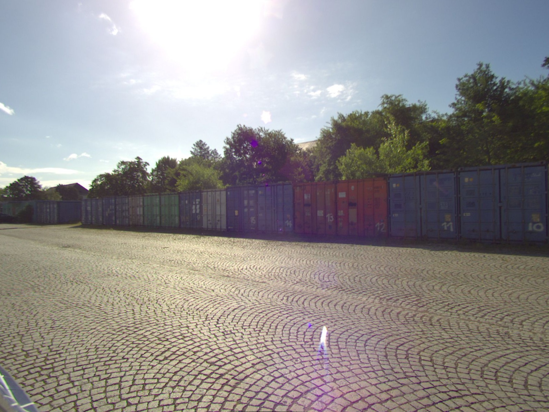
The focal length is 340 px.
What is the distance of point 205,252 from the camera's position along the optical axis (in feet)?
41.4

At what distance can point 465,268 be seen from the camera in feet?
26.0

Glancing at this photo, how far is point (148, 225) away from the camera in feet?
86.6

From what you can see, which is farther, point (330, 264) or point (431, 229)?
point (431, 229)

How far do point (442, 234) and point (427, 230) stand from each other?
1.77 ft

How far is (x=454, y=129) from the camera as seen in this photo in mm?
28408

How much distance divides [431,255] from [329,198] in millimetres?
6500

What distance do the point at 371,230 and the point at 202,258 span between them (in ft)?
24.0

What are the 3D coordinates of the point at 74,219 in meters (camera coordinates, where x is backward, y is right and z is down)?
(-40.96, -24.02, 1.57)

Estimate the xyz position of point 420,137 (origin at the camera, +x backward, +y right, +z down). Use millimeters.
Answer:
(-34714, 14732, -6679)

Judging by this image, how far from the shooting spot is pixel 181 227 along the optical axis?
77.3 feet

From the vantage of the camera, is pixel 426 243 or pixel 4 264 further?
pixel 426 243

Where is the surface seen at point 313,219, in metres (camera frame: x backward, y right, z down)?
(-16.46, 1.86, 0.63)

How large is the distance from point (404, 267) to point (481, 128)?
2371 cm

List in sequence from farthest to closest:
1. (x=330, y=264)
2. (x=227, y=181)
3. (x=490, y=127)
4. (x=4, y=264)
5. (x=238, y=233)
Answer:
(x=227, y=181), (x=490, y=127), (x=238, y=233), (x=4, y=264), (x=330, y=264)

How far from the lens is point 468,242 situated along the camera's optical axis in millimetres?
12005

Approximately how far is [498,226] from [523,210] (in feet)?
2.81

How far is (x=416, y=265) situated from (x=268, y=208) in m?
10.6

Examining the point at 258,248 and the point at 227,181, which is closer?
the point at 258,248

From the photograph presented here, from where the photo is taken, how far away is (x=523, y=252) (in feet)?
33.4

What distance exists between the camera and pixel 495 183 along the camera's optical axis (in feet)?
38.1

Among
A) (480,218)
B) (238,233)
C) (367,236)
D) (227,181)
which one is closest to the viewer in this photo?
(480,218)

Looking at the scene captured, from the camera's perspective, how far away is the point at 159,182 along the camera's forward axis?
69.7 m
